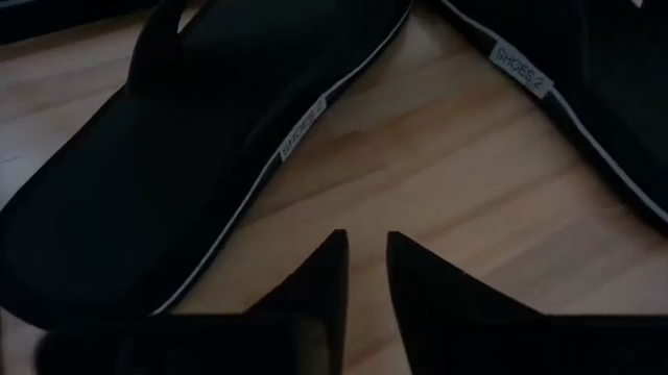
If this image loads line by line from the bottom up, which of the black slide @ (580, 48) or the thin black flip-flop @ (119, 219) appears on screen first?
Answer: the thin black flip-flop
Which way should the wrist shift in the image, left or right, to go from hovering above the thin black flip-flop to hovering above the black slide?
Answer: right
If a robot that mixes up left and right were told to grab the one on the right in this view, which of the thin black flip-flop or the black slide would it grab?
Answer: the thin black flip-flop
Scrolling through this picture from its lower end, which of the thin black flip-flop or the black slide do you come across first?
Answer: the thin black flip-flop
